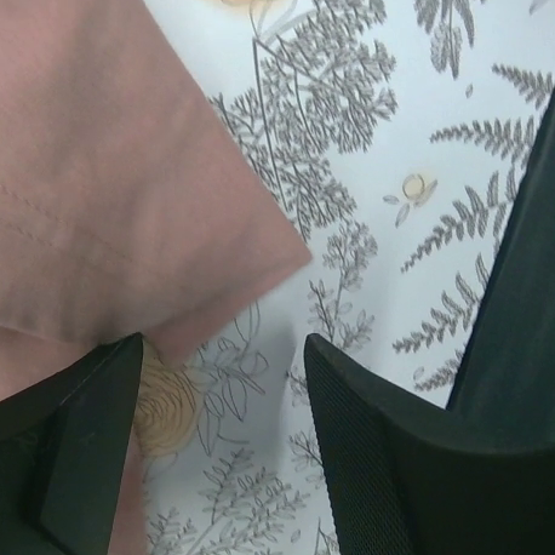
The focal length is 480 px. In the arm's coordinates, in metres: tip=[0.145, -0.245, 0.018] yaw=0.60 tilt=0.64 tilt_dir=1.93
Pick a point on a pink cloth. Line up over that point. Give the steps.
Pink cloth: at (53, 200)
Spot straight below the gripper: (215, 334)
Offset right in the picture ≈ -0.040 m
Offset up in the picture ≈ 0.047 m
Picture right, in the arm's axes = (cos(yaw), sin(yaw)) = (cos(0.60), sin(0.60)) = (0.825, 0.565)
Picture up, in the arm's axes = (-sin(yaw), cos(yaw)) = (-0.565, 0.825)
Move = offset right × picture right + offset up × picture up = -0.040 × (0.825, 0.565) + 0.047 × (-0.565, 0.825) = (-0.060, 0.016) m
New position = tip + move = (0.145, -0.245) + (-0.060, 0.016) = (0.085, -0.229) m
Length of the move = √((-0.060)² + 0.016²) = 0.062 m
Lined up to begin with (within 0.02 m)? 0.062 ≥ 0.02, so no
